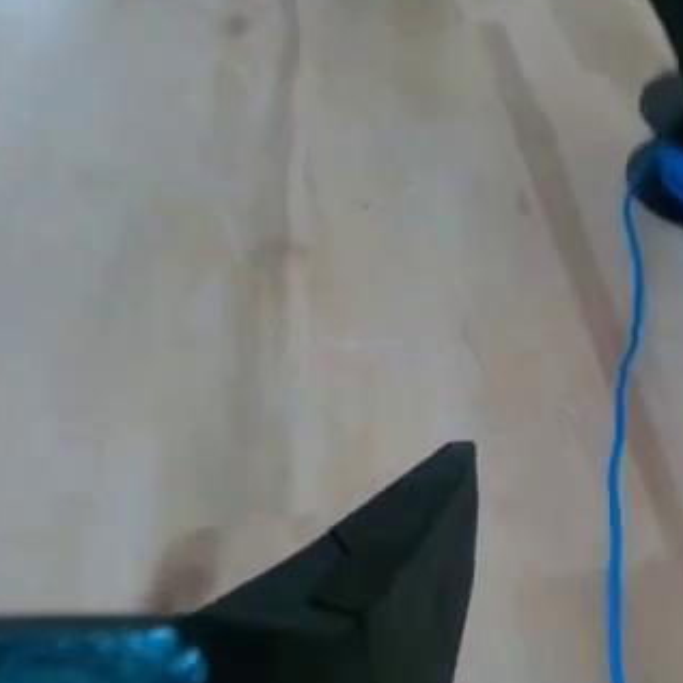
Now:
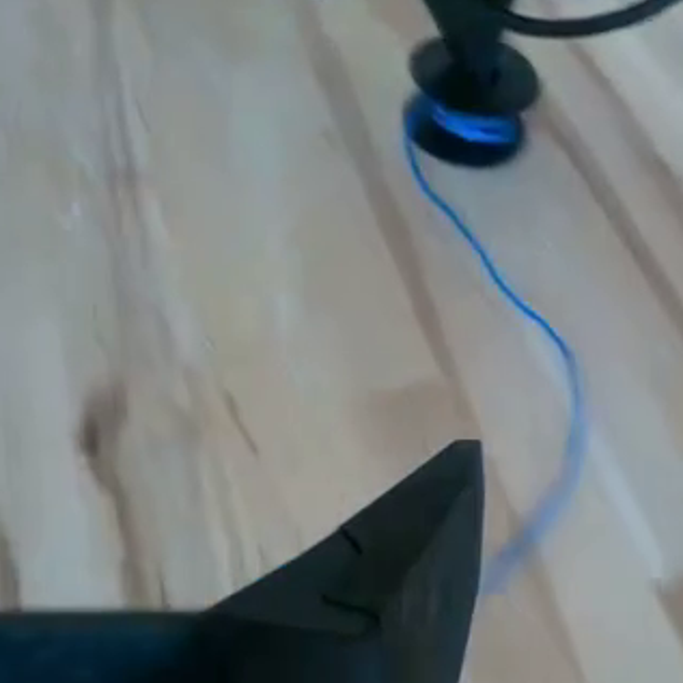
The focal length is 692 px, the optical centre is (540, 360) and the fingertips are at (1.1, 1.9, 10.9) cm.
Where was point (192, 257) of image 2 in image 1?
[336, 356]
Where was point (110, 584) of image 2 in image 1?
out of view
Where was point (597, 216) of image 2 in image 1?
out of view
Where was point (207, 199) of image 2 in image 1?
[366, 278]
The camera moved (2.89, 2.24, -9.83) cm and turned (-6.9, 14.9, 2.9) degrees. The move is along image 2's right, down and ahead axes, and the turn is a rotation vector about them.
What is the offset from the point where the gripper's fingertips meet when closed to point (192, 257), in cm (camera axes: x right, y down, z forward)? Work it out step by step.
In image 1: (336, 356)
Lens distortion: small
Corrected for the turn = (336, 356) rotated by (6.9, -14.9, -2.9) degrees = (114, 283)
Disparity in x = 114 - 192 = -78 px
Pixels from centre = 114 - 540 = -426 px
Depth = (focal length * move right - pixels from centre * move ahead) / disparity = (692 * 2.89 - (-426) * (-9.83)) / (-78) = (1999.88 - 4187.58) / (-78) = -2187.7 / (-78) = 28.0 cm
Right of the camera = (x - centre x) * depth / focal length = (192 - 540) * 28.0 / 692 = -14.1 cm
Down from the camera = (y - centre y) * depth / focal length = (257 - 360) * 28.0 / 692 = -4.2 cm
Offset = (right, down, depth) - fingertips = (-14.1, -4.2, 28.0) - (1.1, 1.9, 10.9) = (-15.2, -6.1, 17.1) cm
Is that point where the fingertips would close? no
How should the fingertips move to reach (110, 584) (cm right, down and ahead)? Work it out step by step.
In image 1: out of view, so can't triangulate
Estimated depth ~ 21.4 cm
Right of the camera = (x - centre x) * depth / focal length = (110 - 540) * 21.4 / 692 = -13.3 cm
Down from the camera = (y - centre y) * depth / focal length = (584 - 360) * 21.4 / 692 = 6.9 cm
Offset = (right, down, depth) - fingertips = (-13.3, 6.9, 21.4) - (1.1, 1.9, 10.9) = (-14.4, 5.0, 10.5) cm
Is that point where the fingertips would close? no
